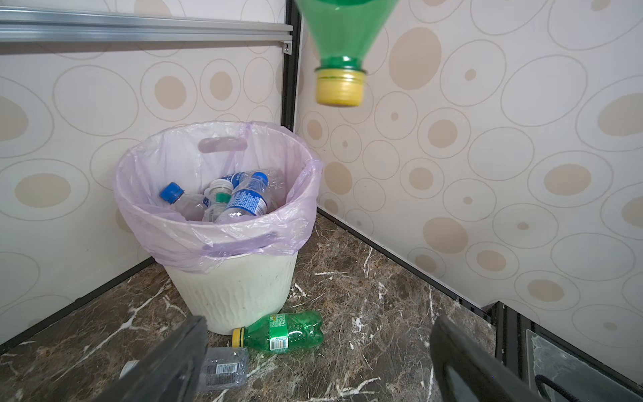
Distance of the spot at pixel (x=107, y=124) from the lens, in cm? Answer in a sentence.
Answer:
The distance from the camera to the spot at pixel (x=107, y=124) is 38.1 centimetres.
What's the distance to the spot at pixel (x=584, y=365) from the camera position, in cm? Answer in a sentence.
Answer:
Seen from the camera, the spot at pixel (x=584, y=365) lies at a depth of 48.7 centimetres.
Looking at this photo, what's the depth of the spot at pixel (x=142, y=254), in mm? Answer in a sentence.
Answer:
The spot at pixel (x=142, y=254) lies at roughly 531 millimetres from the camera.
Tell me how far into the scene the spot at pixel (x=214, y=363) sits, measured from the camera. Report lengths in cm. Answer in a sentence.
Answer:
The range from the camera to the spot at pixel (x=214, y=363) is 34.9 centimetres.
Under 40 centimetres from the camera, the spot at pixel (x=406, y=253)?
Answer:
No
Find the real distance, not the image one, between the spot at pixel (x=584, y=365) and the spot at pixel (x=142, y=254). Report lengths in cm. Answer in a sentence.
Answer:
Measured in 3D, the distance from the spot at pixel (x=584, y=365) to the spot at pixel (x=142, y=254) is 101.3 centimetres.
